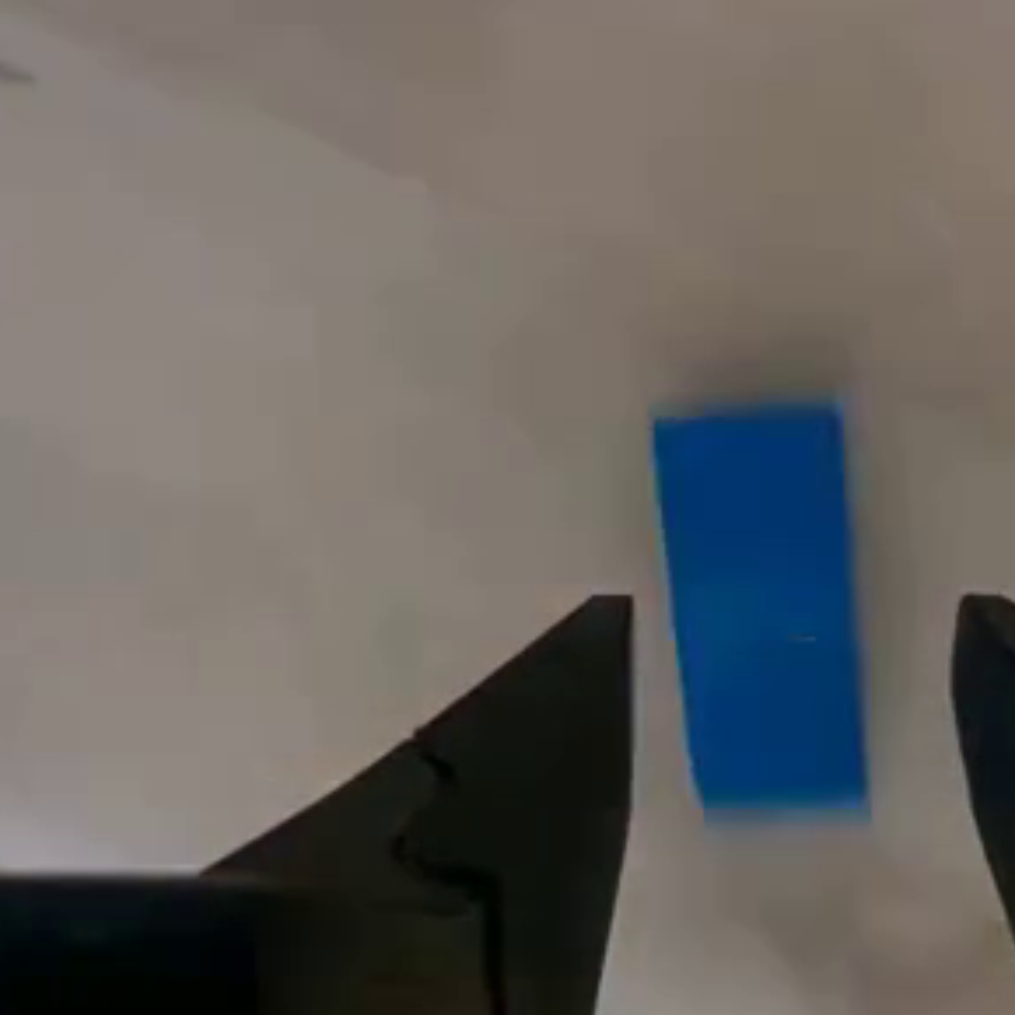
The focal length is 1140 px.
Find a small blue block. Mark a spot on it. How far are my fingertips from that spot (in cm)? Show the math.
Where the fingertips would meet: pixel (763, 641), depth ≈ 11.0 cm
Small blue block: pixel (761, 607), depth ≈ 12.0 cm
Ahead = object depth - fingertip depth = 12.0 - 11.0 = 1.0 cm
Right of the fingertips ≈ 0.1 cm
Down from the fingertips ≈ -0.2 cm
Total distance = sqrt(ahead^2 + right^2 + down^2) = sqrt(1.0^2 + 0.1^2 + (-0.2)^2) = 1.0 cm
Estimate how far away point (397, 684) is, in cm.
13.1
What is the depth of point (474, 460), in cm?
12.4
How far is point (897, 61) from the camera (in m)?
0.109
